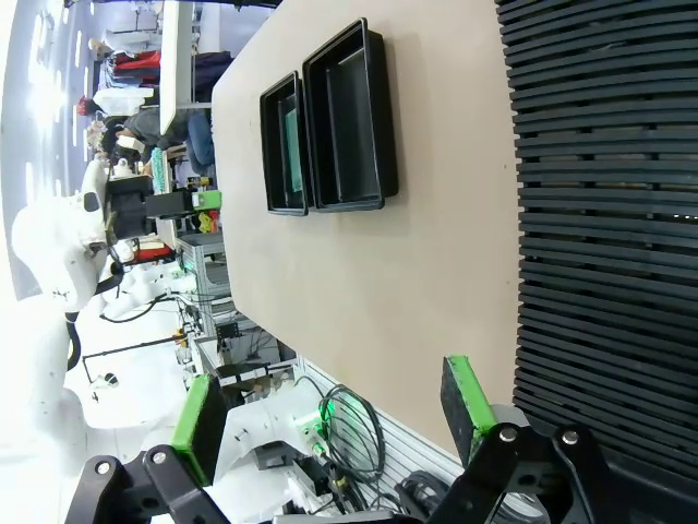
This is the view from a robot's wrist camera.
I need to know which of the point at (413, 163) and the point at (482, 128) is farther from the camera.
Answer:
the point at (413, 163)
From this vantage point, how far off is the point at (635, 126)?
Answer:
16.5 centimeters
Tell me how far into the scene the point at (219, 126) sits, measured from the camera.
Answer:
90.7 centimeters
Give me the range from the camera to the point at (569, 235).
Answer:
21.3 centimeters
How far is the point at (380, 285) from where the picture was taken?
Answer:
43.3 centimeters
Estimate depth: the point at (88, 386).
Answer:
233.2 centimeters
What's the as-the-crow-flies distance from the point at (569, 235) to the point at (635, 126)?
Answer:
7.8 centimeters
